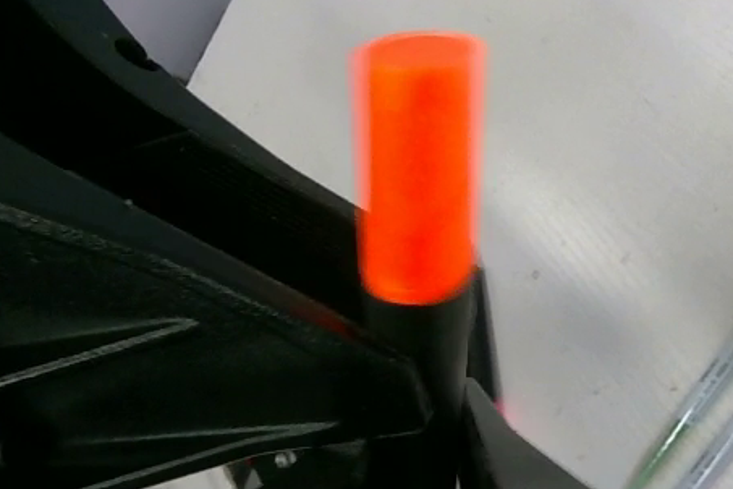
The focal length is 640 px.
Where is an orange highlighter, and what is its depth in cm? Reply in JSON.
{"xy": [416, 81], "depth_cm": 6.8}
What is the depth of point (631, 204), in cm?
28.7
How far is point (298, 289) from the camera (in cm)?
11.9
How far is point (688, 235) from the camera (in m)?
0.27
